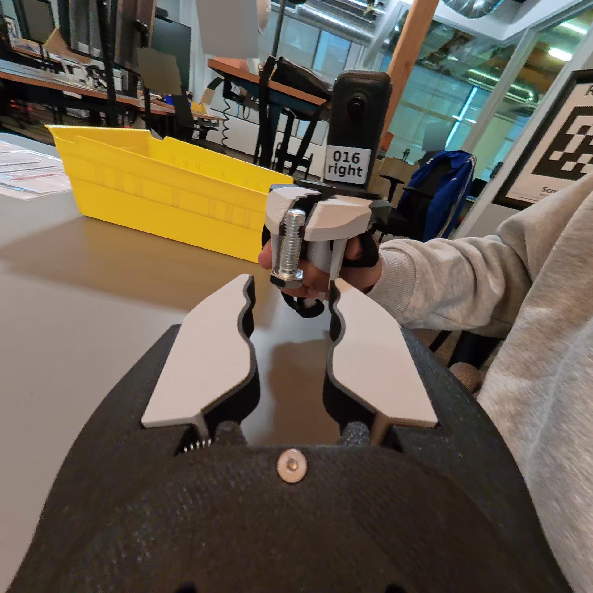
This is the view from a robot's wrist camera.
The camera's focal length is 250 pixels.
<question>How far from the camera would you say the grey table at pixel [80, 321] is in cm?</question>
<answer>I'd say 20.8 centimeters.</answer>
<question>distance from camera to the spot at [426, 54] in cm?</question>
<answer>Close to 433.5 centimeters.</answer>
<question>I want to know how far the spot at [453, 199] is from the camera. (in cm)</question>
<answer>The spot at [453, 199] sits about 184.4 centimeters away.</answer>
